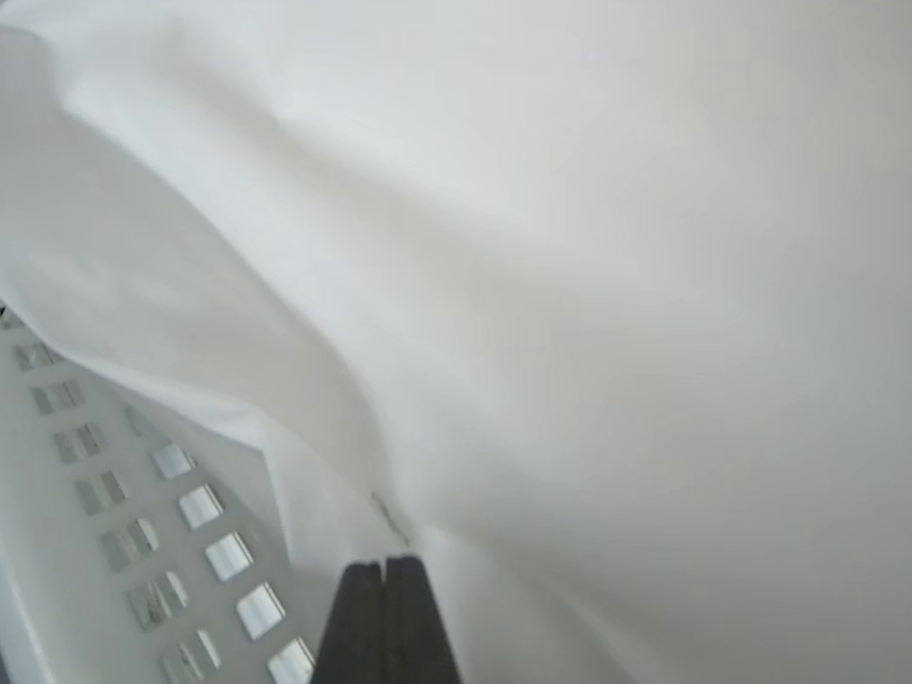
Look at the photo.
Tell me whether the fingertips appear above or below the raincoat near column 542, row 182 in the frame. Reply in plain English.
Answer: In the frame, the fingertips are below the raincoat near column 542, row 182.
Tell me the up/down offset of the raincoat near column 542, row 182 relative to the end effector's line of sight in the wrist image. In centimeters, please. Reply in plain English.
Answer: In the tool frame, the raincoat near column 542, row 182's up/down displacement from the approach line is 4.7 centimeters up.
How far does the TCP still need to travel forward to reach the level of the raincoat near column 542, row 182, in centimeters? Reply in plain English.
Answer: Looking down the gripper's axis, the fingertips are behind the raincoat near column 542, row 182 by 4.9 centimeters.
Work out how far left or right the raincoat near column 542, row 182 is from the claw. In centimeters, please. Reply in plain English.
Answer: Laterally, the raincoat near column 542, row 182 lies away from the gripper tips by 3.3 centimeters right.
